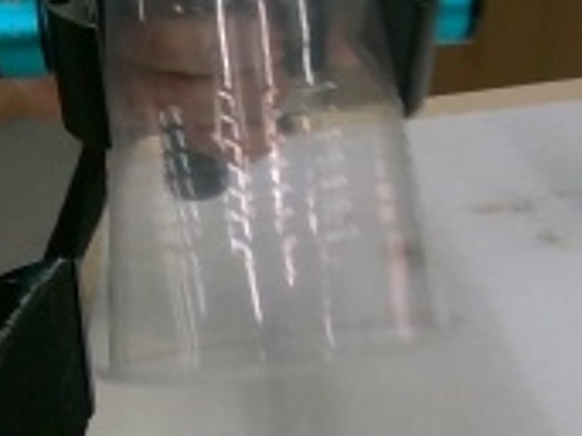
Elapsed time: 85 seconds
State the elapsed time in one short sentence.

The elapsed time is 85 seconds.

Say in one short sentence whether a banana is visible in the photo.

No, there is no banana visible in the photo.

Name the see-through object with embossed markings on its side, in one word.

Cup

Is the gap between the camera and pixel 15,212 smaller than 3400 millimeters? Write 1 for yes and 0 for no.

1

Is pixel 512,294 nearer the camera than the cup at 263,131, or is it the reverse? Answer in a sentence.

Comparing pixel 512,294 and the cup at 263,131, the smaller distance from the camera belongs to the cup at 263,131.

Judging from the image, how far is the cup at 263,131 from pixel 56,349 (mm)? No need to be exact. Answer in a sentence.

The straight-line distance between the cup at 263,131 and pixel 56,349 is 51 millimeters.

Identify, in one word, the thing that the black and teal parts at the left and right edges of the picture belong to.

Gripper

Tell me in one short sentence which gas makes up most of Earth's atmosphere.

Nitrogen makes up most of Earth's atmosphere.

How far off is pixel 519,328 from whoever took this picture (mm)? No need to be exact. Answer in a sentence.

The distance between the camera and pixel 519,328 comes out to 333 millimeters.

